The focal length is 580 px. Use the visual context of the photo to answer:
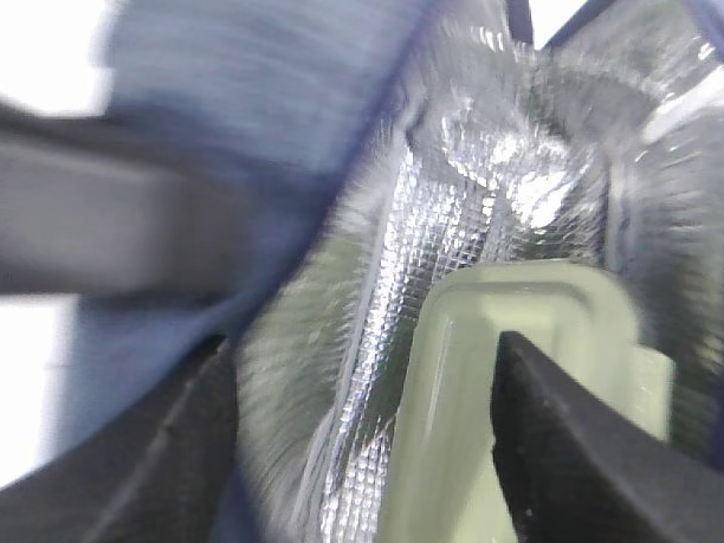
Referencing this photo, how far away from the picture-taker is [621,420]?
86mm

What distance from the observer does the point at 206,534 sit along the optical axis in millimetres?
104

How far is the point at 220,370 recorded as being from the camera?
4.20 inches

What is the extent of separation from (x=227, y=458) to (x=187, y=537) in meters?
0.023

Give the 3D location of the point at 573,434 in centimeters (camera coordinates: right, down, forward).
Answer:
(2.9, 2.3, 8.2)

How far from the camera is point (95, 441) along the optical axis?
8.0 centimetres

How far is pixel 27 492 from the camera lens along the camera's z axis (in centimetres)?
6.8

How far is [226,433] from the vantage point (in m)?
0.113

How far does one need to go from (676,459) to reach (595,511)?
1.3cm

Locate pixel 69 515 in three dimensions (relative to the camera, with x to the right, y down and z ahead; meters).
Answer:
(-0.031, 0.026, 0.063)

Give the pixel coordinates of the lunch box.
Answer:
(457,390)

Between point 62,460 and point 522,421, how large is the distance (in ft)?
0.226

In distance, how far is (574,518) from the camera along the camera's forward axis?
0.258ft

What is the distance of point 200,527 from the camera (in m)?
0.100

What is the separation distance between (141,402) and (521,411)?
0.061 meters
